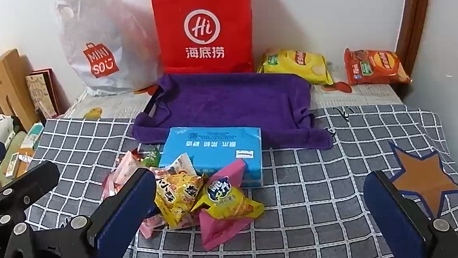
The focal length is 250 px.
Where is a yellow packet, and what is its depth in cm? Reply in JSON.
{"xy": [309, 66], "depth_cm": 61.4}
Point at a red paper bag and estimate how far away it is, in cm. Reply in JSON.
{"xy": [201, 10], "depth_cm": 50.1}
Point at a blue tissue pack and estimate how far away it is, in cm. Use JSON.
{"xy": [212, 148], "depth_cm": 35.9}
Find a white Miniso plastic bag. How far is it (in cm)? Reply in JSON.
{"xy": [106, 46], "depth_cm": 48.7}
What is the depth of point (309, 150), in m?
0.434
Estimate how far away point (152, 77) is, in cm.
59.9
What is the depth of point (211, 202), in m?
0.288
